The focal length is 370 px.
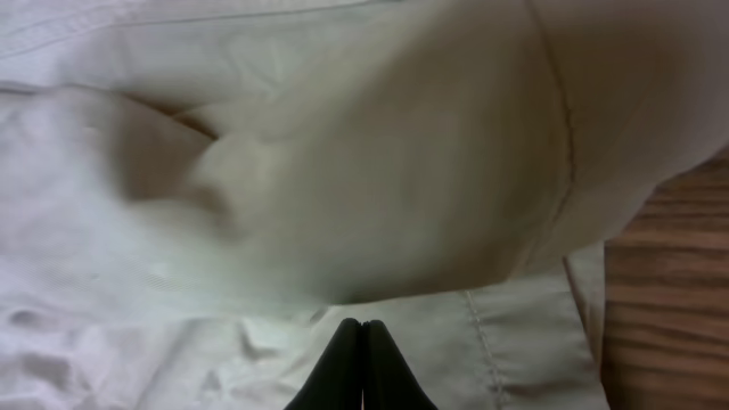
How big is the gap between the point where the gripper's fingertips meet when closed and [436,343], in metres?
0.044

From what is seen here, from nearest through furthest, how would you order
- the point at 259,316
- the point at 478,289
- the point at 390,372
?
the point at 390,372, the point at 478,289, the point at 259,316

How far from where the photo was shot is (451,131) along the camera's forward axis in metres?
0.105

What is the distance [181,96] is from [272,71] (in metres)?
0.040

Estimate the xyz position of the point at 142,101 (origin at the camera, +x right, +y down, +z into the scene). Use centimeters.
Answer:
(-8.4, -3.9, 14.2)

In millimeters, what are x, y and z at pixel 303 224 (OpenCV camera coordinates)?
(-19, 7, 124)

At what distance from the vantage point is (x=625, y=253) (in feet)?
0.335

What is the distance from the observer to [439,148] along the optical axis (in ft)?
0.351

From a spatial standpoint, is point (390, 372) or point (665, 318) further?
point (665, 318)

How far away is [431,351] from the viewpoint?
0.421ft

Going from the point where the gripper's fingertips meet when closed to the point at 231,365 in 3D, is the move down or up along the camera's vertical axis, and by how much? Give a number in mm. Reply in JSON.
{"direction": "down", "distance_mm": 36}

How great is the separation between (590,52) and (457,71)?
0.032m

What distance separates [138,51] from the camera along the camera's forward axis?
0.135 m

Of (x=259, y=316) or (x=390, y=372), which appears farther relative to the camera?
(x=259, y=316)

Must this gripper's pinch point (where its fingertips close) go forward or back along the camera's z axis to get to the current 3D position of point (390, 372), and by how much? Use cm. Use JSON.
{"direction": "back", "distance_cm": 3.1}

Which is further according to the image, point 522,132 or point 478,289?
point 478,289

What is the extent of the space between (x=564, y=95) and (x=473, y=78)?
0.024 meters

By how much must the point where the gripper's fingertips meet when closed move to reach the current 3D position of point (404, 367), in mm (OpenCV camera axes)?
(8, -5, -28)

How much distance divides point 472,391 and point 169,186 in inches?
5.11

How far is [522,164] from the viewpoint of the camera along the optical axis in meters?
0.102

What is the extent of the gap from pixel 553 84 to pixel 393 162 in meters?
0.047

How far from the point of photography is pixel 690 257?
9.7 centimetres

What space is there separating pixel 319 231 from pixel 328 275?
18mm

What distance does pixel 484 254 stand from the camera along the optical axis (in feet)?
0.375

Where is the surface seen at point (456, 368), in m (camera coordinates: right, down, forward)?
(0.032, 0.056, 0.126)

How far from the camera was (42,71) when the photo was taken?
0.498 ft

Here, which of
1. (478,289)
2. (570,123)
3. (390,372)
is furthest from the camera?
(478,289)
